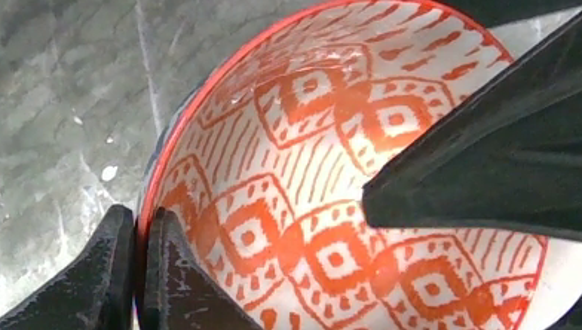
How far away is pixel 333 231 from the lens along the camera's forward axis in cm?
19.6

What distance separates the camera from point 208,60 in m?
0.308

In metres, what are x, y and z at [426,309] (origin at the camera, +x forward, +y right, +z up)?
(0.198, 0.038, -0.042)

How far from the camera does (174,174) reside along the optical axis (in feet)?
0.490

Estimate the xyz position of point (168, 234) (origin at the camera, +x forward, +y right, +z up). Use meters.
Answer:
(0.119, -0.023, -0.013)

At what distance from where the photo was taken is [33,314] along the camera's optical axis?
0.263ft

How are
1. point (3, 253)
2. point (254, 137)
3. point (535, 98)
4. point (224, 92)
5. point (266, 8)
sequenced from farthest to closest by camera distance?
1. point (266, 8)
2. point (3, 253)
3. point (254, 137)
4. point (224, 92)
5. point (535, 98)

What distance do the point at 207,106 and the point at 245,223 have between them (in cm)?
4.6

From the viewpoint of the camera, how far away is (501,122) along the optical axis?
0.135m

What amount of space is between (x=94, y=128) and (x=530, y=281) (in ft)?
0.629

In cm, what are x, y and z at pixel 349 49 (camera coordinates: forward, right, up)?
(16.6, 1.4, 2.9)

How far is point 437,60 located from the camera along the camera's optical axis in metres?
0.171

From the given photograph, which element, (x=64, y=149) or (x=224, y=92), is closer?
(x=224, y=92)

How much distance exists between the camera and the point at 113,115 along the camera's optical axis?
29.3cm

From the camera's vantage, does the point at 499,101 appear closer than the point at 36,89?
Yes

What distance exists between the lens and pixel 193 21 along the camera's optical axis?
30.5 cm

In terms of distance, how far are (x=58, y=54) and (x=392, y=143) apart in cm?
17.0

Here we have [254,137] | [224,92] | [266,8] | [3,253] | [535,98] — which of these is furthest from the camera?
[266,8]

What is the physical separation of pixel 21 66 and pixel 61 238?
0.269 feet

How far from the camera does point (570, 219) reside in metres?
0.152

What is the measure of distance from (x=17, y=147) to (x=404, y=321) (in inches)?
7.25

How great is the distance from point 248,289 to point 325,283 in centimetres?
2.5
